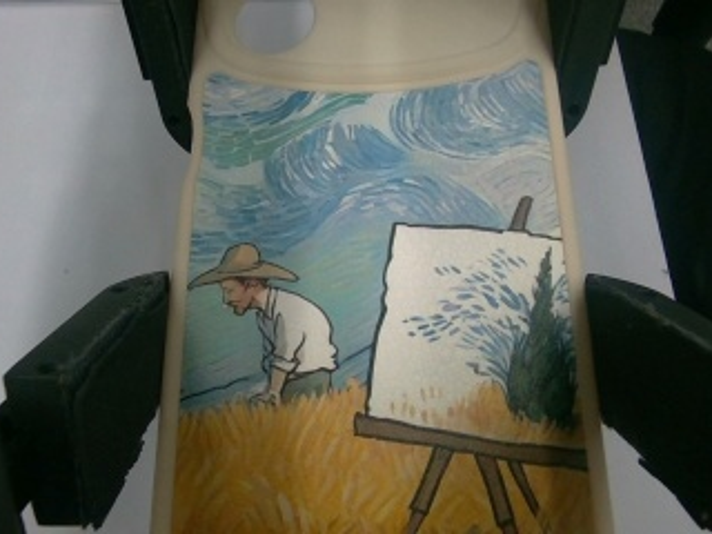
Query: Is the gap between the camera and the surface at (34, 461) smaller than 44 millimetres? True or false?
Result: false
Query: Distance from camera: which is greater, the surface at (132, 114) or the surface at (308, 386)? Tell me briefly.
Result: It's the surface at (132, 114).
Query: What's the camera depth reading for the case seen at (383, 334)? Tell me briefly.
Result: Estimated at 84 millimetres.
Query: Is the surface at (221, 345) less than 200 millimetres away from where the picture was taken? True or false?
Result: true
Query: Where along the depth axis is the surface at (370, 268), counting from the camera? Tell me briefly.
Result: Around 87 millimetres.
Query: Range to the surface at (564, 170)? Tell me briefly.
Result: The surface at (564, 170) sits about 92 millimetres away.
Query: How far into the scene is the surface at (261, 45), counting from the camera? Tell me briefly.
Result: 100 millimetres, roughly.
